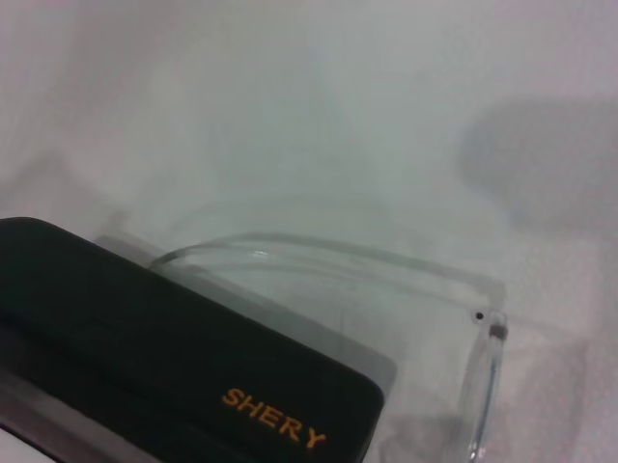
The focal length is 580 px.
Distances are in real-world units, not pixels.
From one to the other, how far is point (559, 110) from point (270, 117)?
0.12 m

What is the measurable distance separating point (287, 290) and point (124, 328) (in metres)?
0.07

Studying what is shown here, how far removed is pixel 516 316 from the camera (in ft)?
0.70

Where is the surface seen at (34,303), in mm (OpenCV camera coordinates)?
(-87, 22, 182)

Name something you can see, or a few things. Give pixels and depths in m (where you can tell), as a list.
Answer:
- glasses [386, 261]
- case [175, 367]: 0.172 m

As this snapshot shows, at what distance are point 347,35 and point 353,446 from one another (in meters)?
0.17

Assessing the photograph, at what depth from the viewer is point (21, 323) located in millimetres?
174

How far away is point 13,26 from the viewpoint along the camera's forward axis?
0.29 meters

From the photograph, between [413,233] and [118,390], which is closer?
[118,390]

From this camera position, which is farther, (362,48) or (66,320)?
(362,48)

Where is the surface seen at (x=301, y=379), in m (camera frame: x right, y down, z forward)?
(-0.004, 0.046, 0.182)

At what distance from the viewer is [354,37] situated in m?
0.25

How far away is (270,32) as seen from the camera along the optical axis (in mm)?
261

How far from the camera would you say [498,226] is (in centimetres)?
22.2

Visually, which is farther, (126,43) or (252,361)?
(126,43)

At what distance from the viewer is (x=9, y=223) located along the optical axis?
217 mm

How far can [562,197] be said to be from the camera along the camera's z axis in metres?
0.22

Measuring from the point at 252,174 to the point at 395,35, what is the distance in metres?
0.09
